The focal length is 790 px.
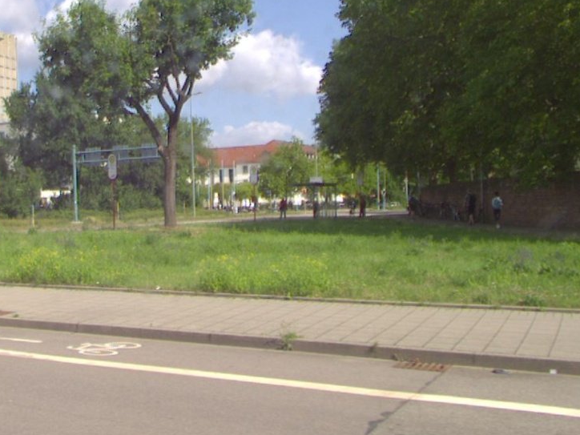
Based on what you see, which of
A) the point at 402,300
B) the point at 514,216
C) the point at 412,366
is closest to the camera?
the point at 412,366

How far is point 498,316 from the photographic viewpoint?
36.0 feet

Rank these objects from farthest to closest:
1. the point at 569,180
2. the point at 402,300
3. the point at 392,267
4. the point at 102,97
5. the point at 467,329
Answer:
the point at 569,180 > the point at 102,97 > the point at 392,267 > the point at 402,300 > the point at 467,329

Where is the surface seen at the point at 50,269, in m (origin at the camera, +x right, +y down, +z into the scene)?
(-4.46, 0.95, 14.20)

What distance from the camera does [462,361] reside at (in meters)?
8.68

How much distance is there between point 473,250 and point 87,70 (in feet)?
54.8

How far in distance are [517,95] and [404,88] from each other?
1466cm

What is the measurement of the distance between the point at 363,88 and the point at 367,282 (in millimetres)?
33651

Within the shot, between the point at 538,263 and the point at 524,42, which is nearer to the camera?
the point at 538,263

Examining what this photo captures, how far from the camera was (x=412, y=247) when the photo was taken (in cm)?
2277

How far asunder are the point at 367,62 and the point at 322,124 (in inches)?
805

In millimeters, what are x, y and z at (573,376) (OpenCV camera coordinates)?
(2619, 1459, 8264)

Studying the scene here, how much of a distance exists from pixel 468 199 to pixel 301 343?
35.7 m

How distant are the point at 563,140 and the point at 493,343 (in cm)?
2705

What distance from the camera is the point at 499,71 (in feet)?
91.5

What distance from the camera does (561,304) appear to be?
11.3 metres

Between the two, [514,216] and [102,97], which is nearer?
[102,97]

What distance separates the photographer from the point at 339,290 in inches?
490

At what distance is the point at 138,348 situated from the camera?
9151mm

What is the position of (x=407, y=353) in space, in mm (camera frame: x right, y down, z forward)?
(1195, 1405, 8897)

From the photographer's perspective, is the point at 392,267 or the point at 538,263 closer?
the point at 392,267

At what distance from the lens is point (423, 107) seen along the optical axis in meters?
50.0

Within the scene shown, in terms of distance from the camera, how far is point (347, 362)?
8.72 metres
